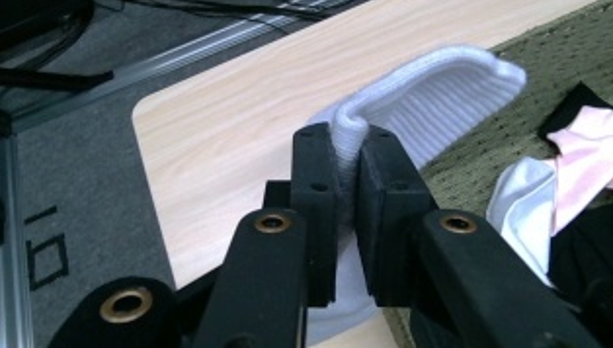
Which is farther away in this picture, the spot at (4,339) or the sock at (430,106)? spot at (4,339)
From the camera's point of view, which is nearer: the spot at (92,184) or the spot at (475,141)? spot at (475,141)
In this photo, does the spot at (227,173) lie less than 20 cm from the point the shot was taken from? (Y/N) N
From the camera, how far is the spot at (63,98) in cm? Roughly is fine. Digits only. 134
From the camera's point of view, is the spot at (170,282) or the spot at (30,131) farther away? spot at (30,131)
